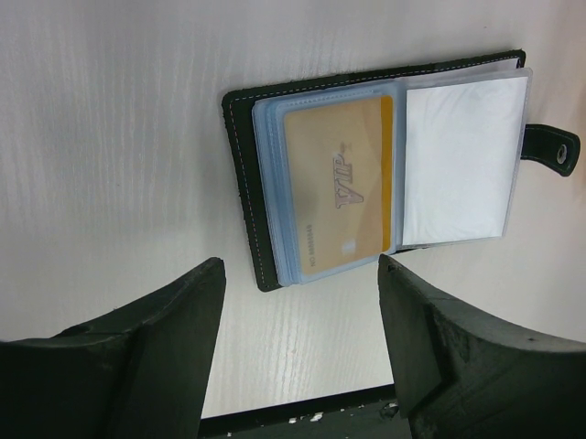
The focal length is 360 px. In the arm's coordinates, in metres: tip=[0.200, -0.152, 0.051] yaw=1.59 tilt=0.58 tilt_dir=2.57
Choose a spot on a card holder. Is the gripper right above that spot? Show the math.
Card holder: pixel (247, 183)
Going straight down, the gripper lands at: (279, 237)
Gap right in the picture ≈ -0.014 m
Gap up in the picture ≈ 0.028 m
Picture right, in the arm's axes = (cos(yaw), sin(yaw)) = (cos(1.59), sin(1.59)) = (-0.019, 1.000)
Picture up, in the arm's axes = (-sin(yaw), cos(yaw)) = (-1.000, -0.019)
Move = gap right × picture right + gap up × picture up = -0.014 × (-0.019, 1.000) + 0.028 × (-1.000, -0.019) = (-0.028, -0.015) m
Goal = tip + move = (0.200, -0.152) + (-0.028, -0.015) = (0.172, -0.167) m
Length of the move = √((-0.028)² + (-0.015)²) = 0.032 m
Lined up (within 0.02 m)? 0.032 ≥ 0.02, so no
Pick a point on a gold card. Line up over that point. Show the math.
Gold card: pixel (338, 187)
Going straight down, the gripper lands at: (279, 237)
Gap right in the picture ≈ 0.029 m
Gap up in the picture ≈ 0.022 m
Picture right, in the arm's axes = (cos(yaw), sin(yaw)) = (cos(1.59), sin(1.59)) = (-0.019, 1.000)
Picture up, in the arm's axes = (-sin(yaw), cos(yaw)) = (-1.000, -0.019)
Move = gap right × picture right + gap up × picture up = 0.029 × (-0.019, 1.000) + 0.022 × (-1.000, -0.019) = (-0.023, 0.029) m
Goal = tip + move = (0.200, -0.152) + (-0.023, 0.029) = (0.177, -0.123) m
Length of the move = √((-0.023)² + 0.029²) = 0.037 m
Lined up before the move (within 0.02 m)? 0.037 ≥ 0.02, so no
